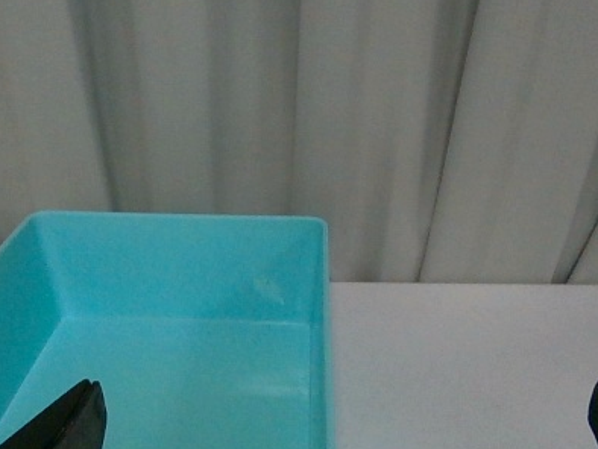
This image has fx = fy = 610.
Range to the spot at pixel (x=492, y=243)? Somewhere near 555 millimeters.
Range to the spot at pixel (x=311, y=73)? Somewhere near 464 millimeters.
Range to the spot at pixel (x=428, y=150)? Somewhere near 508 millimeters.
